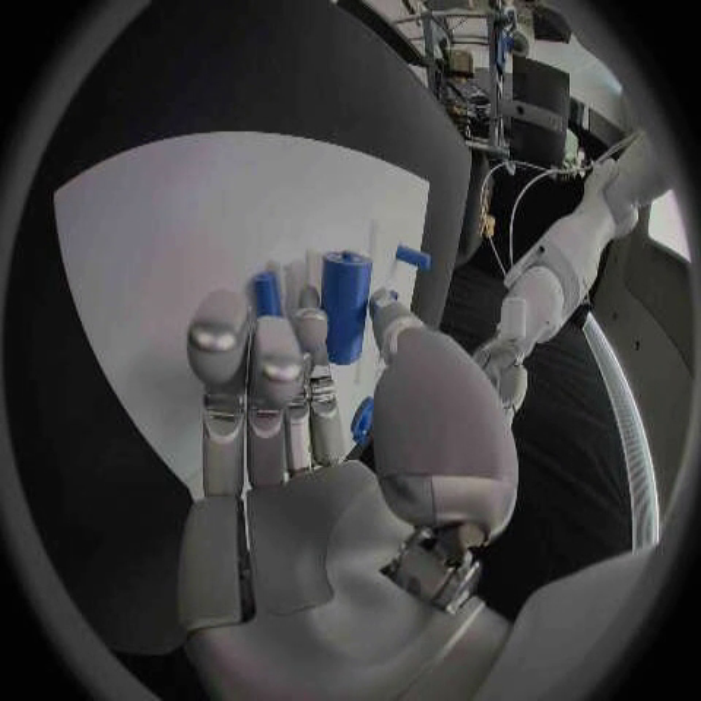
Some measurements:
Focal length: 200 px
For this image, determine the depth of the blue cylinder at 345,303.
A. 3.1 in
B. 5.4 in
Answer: B
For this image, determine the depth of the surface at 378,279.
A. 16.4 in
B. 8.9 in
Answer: B
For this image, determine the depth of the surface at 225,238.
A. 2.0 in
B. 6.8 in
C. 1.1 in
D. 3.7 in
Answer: D
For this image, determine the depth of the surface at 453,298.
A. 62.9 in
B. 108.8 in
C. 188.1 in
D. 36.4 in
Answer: A
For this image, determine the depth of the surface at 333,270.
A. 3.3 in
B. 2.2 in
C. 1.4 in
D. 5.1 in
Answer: D
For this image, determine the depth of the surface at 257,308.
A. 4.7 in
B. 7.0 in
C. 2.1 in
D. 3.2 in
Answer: A
